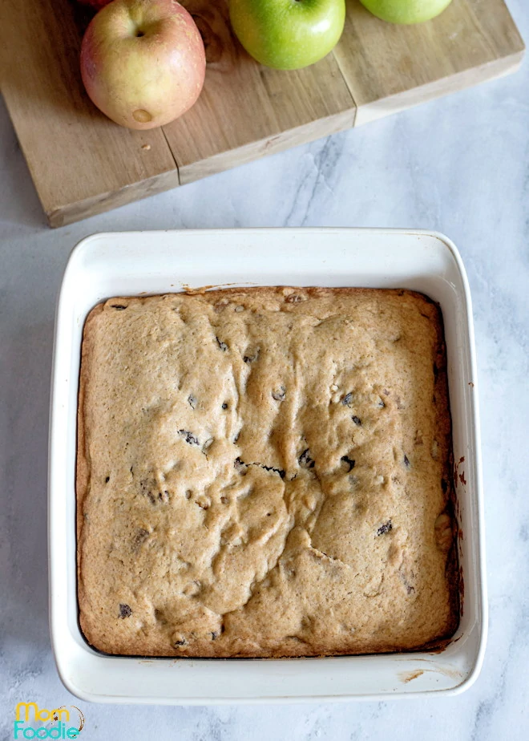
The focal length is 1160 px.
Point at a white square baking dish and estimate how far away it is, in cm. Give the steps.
Pixel: (263, 267)
Edge pixels: (263, 232), (263, 700)
Size in pixels = 700 - 232 = 468 px
Real size ≈ 27.1 cm
Depth = focal length × real size / size in pixels = 1160 × 27.1 / 468 = 67.2 cm
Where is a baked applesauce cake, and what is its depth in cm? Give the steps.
Pixel: (266, 473)
Edge pixels: (77, 486), (449, 463)
Size in pixels = √((449 - 77)² + (486 - 463)²) = 373 px
Real size ≈ 21.5 cm
Depth = focal length × real size / size in pixels = 1160 × 21.5 / 373 = 66.9 cm
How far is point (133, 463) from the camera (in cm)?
67.0
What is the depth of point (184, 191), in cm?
77.8
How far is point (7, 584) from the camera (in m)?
0.742
